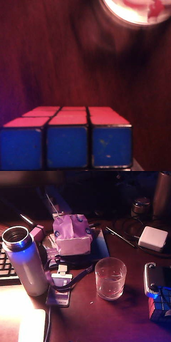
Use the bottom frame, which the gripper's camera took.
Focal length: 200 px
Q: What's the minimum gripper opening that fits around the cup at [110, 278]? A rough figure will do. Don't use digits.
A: seven centimetres
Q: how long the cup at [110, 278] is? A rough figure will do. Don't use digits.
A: twelve centimetres
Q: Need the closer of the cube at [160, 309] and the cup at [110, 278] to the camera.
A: the cube
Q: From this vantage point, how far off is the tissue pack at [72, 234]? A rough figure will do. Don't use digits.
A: fifty-nine centimetres
